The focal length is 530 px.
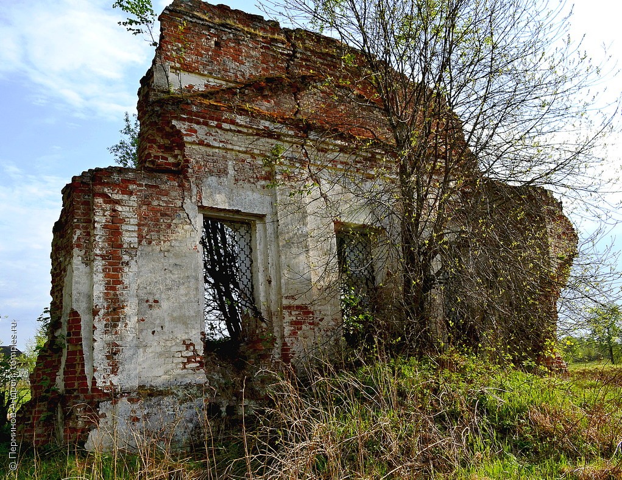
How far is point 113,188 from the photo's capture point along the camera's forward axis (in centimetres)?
620

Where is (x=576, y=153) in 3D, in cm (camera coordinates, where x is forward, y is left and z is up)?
(733, -369, 121)

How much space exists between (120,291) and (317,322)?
268 cm

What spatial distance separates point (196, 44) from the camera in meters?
7.41

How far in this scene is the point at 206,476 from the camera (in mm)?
4809

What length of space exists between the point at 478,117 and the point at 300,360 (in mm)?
4142

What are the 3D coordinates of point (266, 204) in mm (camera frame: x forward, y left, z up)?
(7371, 622, 498)

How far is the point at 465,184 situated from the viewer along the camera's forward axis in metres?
7.77

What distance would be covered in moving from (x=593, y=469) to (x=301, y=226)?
4530 mm

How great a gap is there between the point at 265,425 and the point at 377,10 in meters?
5.61

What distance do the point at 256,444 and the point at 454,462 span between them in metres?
1.87

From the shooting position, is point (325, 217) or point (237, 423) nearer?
point (237, 423)

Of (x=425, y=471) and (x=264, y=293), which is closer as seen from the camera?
(x=425, y=471)

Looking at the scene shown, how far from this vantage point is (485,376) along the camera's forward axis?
6266 millimetres

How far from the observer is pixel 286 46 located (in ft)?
27.3

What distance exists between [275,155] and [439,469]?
4.56 metres

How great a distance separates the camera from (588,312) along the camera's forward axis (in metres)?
6.95

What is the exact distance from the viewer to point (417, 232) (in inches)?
281

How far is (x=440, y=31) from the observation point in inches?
279

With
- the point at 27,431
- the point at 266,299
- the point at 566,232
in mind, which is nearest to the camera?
the point at 27,431

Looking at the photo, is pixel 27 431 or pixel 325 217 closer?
pixel 27 431

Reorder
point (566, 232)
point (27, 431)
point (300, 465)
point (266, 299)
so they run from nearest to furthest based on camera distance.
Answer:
point (300, 465)
point (27, 431)
point (266, 299)
point (566, 232)

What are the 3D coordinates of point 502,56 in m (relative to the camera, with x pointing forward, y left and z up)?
(7.19, -2.61, 2.51)
